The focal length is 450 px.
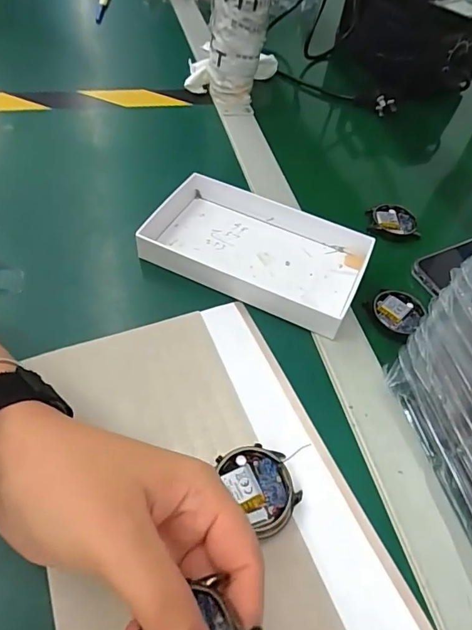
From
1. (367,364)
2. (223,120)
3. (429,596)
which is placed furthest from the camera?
(223,120)

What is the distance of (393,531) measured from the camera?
26.5 cm

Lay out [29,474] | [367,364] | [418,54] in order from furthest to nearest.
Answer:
[418,54], [367,364], [29,474]

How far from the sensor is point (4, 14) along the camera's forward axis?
1.072 m

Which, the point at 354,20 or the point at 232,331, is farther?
the point at 354,20

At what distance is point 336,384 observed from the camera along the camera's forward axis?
1.048ft

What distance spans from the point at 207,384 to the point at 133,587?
16.6 cm

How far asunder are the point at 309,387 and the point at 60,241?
527mm

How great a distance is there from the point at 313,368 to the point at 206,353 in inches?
3.14

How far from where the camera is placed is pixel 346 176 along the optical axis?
0.807m

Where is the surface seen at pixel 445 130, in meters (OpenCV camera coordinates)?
(0.343, -0.302, 0.711)

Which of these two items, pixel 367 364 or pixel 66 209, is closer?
pixel 367 364

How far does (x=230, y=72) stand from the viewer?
1.611 feet

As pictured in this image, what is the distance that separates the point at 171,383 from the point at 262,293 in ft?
0.305

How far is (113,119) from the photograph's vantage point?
548 millimetres

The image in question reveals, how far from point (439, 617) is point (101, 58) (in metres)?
1.171

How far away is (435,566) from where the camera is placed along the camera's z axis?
25.3cm

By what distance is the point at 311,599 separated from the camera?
0.790 feet

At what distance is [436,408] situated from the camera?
273 millimetres

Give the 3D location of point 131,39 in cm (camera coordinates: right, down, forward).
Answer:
(-20.6, -54.6, 86.9)

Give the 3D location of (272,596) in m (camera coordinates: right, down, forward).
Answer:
(0.020, 0.149, 0.243)

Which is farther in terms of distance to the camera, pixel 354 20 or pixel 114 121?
pixel 354 20
